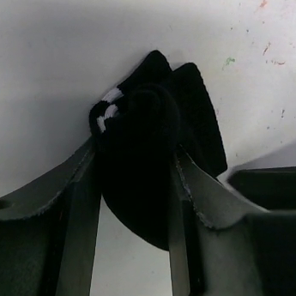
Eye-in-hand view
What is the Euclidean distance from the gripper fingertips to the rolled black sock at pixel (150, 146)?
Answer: Looks like 22 millimeters.
